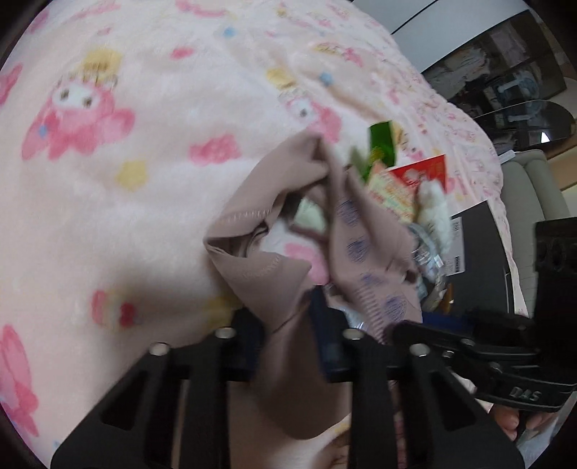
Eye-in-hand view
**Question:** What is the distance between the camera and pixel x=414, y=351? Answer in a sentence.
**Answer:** The camera's distance to pixel x=414, y=351 comes out to 61 millimeters.

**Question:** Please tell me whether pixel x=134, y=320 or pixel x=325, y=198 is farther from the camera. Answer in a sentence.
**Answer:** Between pixel x=134, y=320 and pixel x=325, y=198, the object deeper in the scene is pixel x=325, y=198.

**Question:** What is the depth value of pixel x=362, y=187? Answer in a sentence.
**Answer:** In this image, the depth of pixel x=362, y=187 is roughly 148 millimeters.

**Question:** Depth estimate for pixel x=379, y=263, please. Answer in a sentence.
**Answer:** From the lens, pixel x=379, y=263 is about 147 millimeters away.

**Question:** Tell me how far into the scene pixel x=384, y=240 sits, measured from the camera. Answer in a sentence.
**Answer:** Seen from the camera, pixel x=384, y=240 lies at a depth of 146 millimeters.

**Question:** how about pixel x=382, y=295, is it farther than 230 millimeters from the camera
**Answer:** No.

